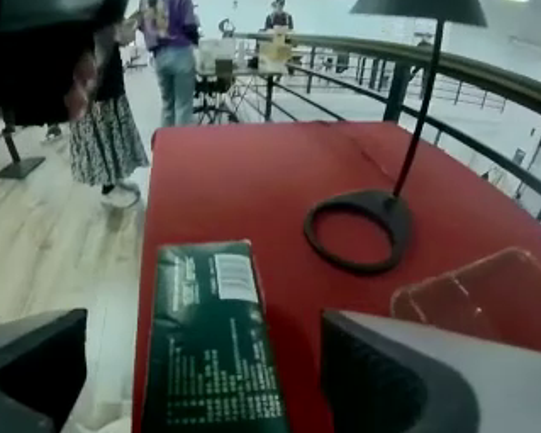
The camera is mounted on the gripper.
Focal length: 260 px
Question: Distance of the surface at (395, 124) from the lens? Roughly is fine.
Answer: approx. 89 centimeters

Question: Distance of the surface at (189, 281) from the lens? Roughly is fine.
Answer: approx. 19 centimeters

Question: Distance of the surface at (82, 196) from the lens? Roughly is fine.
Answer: approx. 148 centimeters

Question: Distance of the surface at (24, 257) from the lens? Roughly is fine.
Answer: approx. 100 centimeters

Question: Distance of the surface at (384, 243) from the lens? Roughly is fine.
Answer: approx. 38 centimeters

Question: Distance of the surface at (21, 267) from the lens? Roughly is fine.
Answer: approx. 95 centimeters

